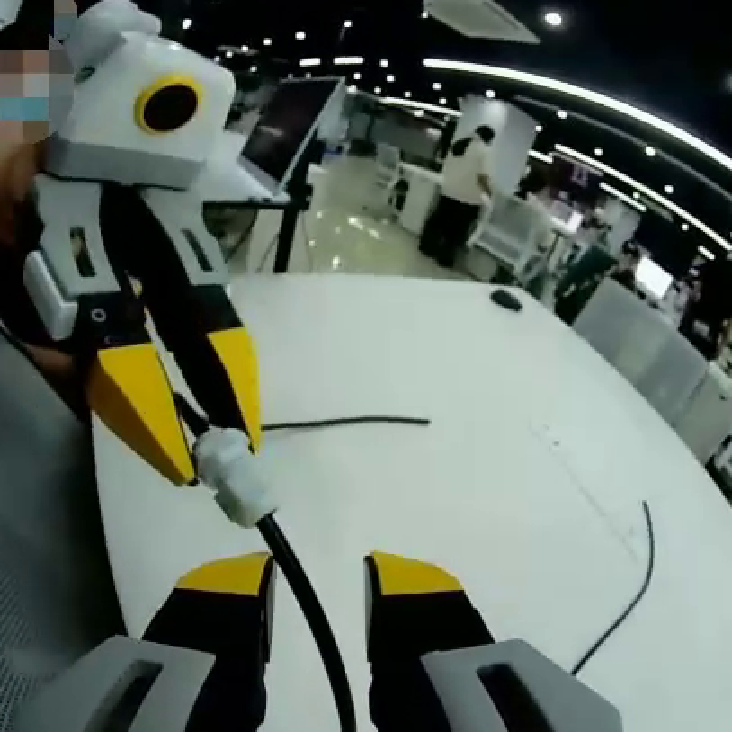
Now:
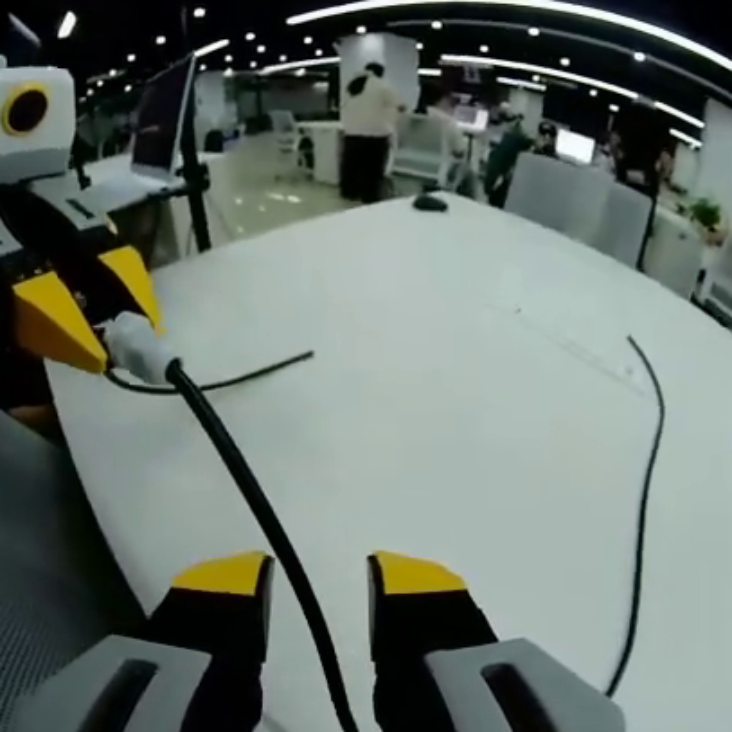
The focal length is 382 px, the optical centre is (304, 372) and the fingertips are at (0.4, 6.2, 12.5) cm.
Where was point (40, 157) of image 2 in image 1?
[167, 165]
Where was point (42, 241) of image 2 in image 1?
[142, 277]
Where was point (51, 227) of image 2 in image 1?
[157, 260]
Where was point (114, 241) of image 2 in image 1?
[227, 314]
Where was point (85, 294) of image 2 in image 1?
[178, 359]
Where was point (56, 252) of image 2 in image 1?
[156, 298]
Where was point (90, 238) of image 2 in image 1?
[202, 298]
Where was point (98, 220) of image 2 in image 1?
[214, 274]
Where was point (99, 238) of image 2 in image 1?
[212, 301]
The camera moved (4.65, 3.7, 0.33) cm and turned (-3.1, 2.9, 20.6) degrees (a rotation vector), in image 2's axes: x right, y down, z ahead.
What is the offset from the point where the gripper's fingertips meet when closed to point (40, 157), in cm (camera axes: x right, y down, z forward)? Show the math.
Same point in image 1: (167, 165)
Lens distortion: too large to triangulate
Estimated depth ≈ 13.4 cm
Right of the camera ≈ -13.2 cm
Down from the camera ≈ -10.8 cm
Offset = (right, down, depth) − fingertips = (-13.2, -10.8, 13.4) − (0.4, 6.2, 12.5) = (-13.6, -17.0, 0.9) cm
Would the fingertips close on that exact spot? no
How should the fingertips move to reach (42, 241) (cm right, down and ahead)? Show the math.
Same point in image 1: (142, 277)
Lens distortion: too large to triangulate
Estimated depth ≈ 14.5 cm
Right of the camera ≈ -12.7 cm
Down from the camera ≈ -6.3 cm
Offset = (right, down, depth) − fingertips = (-12.7, -6.3, 14.5) − (0.4, 6.2, 12.5) = (-13.1, -12.5, 2.0) cm
Would the fingertips close on that exact spot? no
